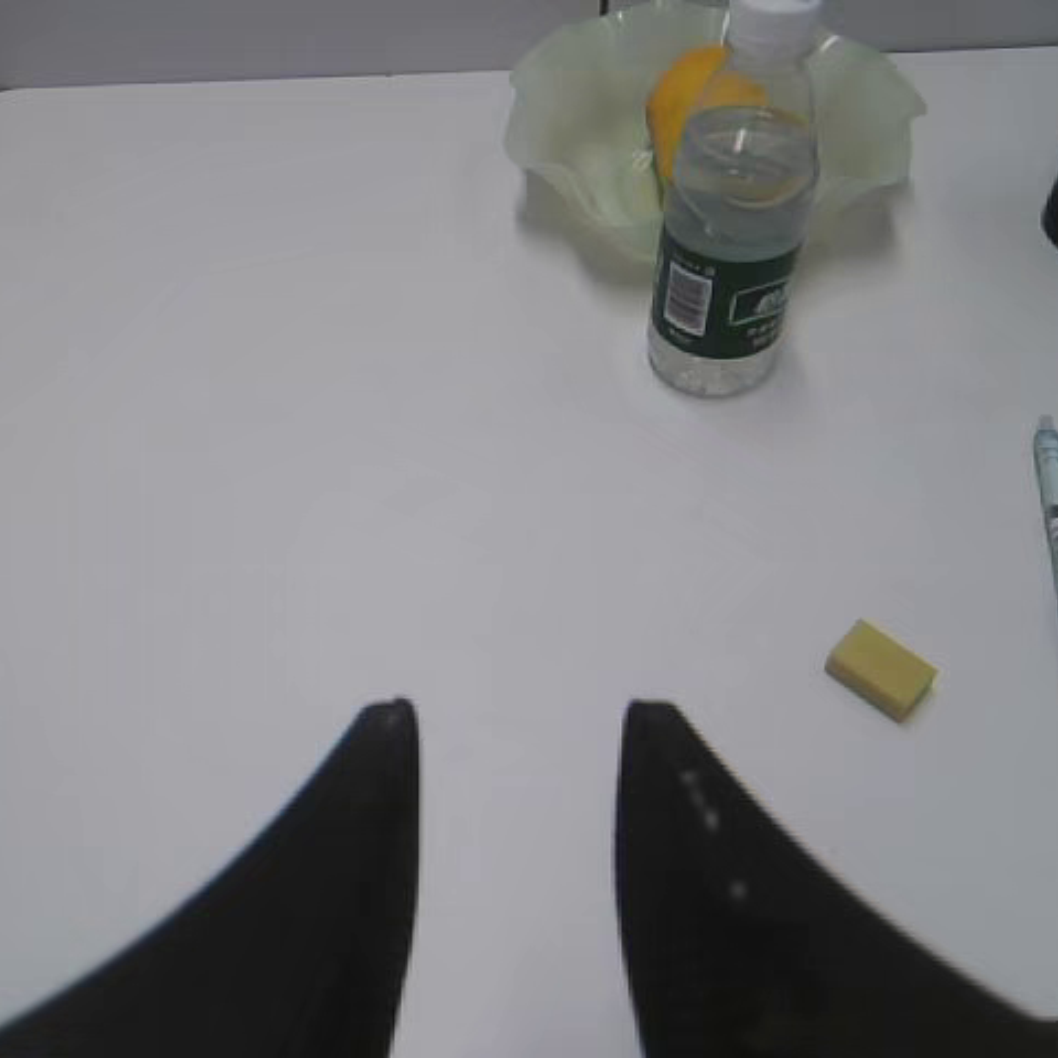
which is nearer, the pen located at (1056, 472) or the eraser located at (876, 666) The eraser is the nearer one.
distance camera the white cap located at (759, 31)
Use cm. Approximately 38.2 cm.
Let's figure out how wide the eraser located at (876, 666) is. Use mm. Around 23 mm across.
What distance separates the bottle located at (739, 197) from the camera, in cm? Estimated at 41.7 cm.
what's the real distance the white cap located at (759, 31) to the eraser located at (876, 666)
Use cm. Around 22.7 cm, point to point.
